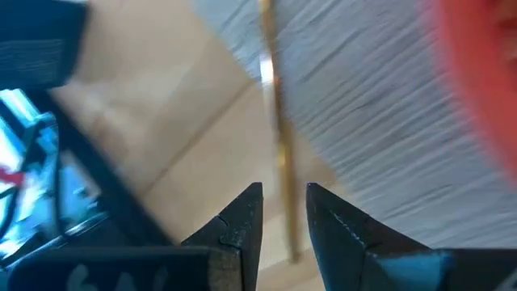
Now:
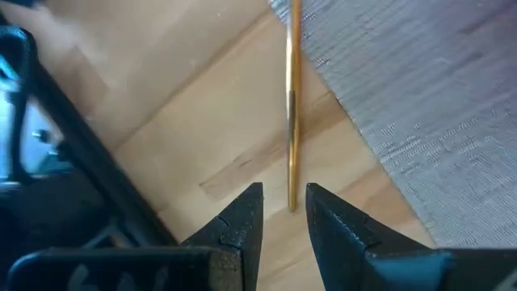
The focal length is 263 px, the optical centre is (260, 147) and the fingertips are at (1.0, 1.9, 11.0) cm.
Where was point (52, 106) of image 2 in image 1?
[89, 163]
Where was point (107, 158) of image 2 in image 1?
[136, 204]
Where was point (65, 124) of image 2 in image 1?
[99, 179]
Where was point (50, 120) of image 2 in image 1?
[88, 176]
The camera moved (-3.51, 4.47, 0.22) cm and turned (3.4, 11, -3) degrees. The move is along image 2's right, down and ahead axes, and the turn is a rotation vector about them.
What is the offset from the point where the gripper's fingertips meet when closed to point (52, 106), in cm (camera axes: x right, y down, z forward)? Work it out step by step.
In image 1: (89, 163)
Lens distortion: small
Without the rotation = (89, 163) rotated by (-3.4, -11, 3) degrees = (3, 171)
Disparity in y = 171 − 106 = 65 px
Pixels from centre = 171 − 147 = 24 px
Depth = (focal length × move down − pixels from centre × move ahead) ÷ disparity = (263 × 4.47 − 24 × 0.22) ÷ 65 = (1175.61 − 5.28) ÷ 65 = 1170.33 ÷ 65 = 18.0 cm
Right of the camera ≈ -14.5 cm
Down from the camera ≈ -2.9 cm
From the fingertips = (right, down, depth) − fingertips = (-14.5, -2.9, 18.0) − (1.0, 1.9, 11.0) = (-15.5, -4.8, 7.0) cm
Would closing now pinch that exact spot? no
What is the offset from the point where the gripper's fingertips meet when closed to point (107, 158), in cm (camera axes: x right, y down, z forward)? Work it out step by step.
In image 1: (136, 204)
Lens distortion: small
Without the rotation = (136, 204) rotated by (-3.4, -11, 3) degrees = (61, 220)
Disparity in y = 220 − 158 = 62 px
Pixels from centre = 220 − 147 = 73 px
Depth = (focal length × move down − pixels from centre × move ahead) ÷ disparity = (263 × 4.47 − 73 × 0.22) ÷ 62 = (1175.61 − 16.06) ÷ 62 = 1159.55 ÷ 62 = 18.7 cm
Right of the camera ≈ -11.1 cm
Down from the camera ≈ 0.8 cm
From the fingertips = (right, down, depth) − fingertips = (-11.1, 0.8, 18.7) − (1.0, 1.9, 11.0) = (-12.1, -1.1, 7.7) cm
Would closing now pinch that exact spot? no
